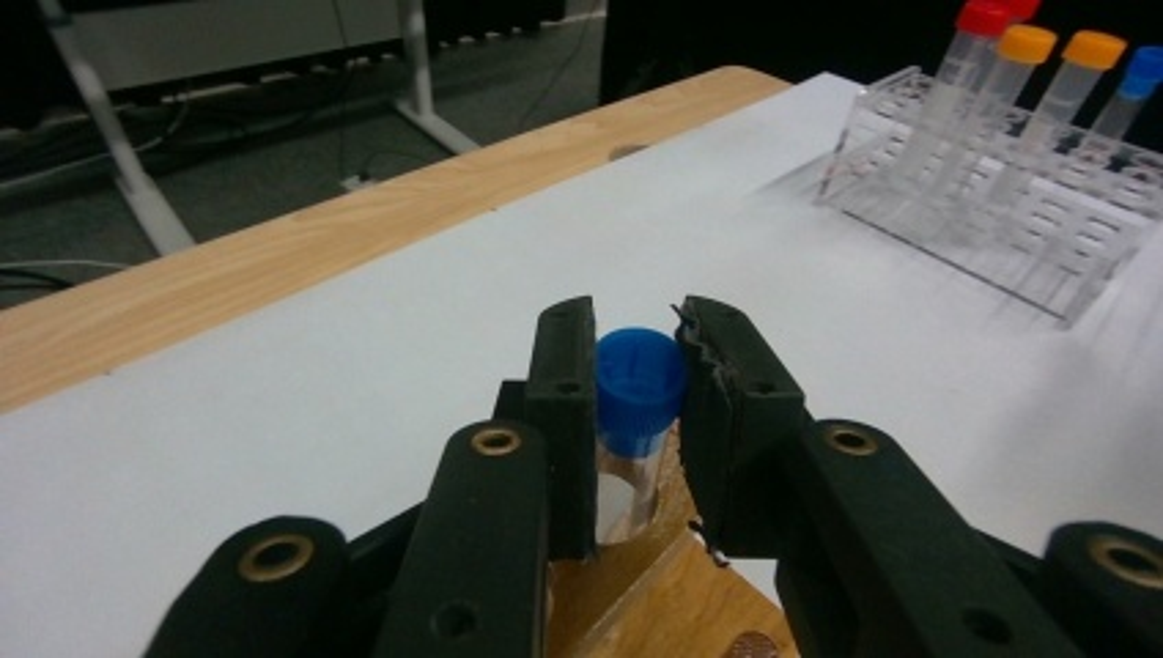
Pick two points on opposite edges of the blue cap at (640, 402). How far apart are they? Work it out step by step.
True size ~ 1.9 cm
Opposite edges: (640, 330), (640, 456)
Apparent size = 456 - 330 = 126 px
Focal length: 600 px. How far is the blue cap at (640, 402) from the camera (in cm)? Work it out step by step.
Depth = focal length * true size / apparent size = 600 * 1.9 / 126 = 9.0 cm
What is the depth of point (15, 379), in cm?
25.9
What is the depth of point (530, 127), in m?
1.830
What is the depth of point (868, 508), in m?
0.057
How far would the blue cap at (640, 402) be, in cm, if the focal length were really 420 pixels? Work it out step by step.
Depth = focal length * true size / apparent size = 420 * 1.9 / 126 = 6.3 cm
